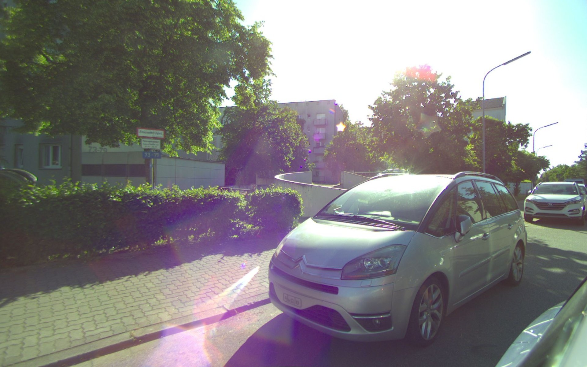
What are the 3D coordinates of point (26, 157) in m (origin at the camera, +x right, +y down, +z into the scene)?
(-14.03, -1.13, 16.18)

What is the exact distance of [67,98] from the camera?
7434 millimetres

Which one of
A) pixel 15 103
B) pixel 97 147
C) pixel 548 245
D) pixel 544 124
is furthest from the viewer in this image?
pixel 544 124

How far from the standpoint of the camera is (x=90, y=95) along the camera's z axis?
752cm

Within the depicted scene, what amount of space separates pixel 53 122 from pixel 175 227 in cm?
536

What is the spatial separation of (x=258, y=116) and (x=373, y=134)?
536 inches

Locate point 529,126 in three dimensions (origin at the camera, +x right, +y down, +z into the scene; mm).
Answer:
(20103, -4305, 25416)

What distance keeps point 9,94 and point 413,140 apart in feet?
48.1

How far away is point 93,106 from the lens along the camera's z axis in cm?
690

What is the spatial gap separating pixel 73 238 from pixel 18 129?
6.26m

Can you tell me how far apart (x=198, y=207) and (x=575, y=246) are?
8732 mm

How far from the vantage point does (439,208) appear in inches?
123

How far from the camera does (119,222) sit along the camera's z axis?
5.50 metres

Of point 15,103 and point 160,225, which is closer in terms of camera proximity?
point 160,225

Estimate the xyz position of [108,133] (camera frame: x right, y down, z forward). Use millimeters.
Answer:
(-4608, -1147, 7732)

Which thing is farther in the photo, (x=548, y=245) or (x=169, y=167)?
(x=169, y=167)

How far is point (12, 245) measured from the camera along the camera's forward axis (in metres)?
4.63

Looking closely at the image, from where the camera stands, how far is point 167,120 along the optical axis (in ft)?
29.2

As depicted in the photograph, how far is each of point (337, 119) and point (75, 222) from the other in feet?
200

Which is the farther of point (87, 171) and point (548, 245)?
point (87, 171)

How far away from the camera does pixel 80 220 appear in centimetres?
519

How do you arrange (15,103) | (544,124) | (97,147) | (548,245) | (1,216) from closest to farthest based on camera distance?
(1,216) < (548,245) < (15,103) < (97,147) < (544,124)

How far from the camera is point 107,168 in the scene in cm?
1620
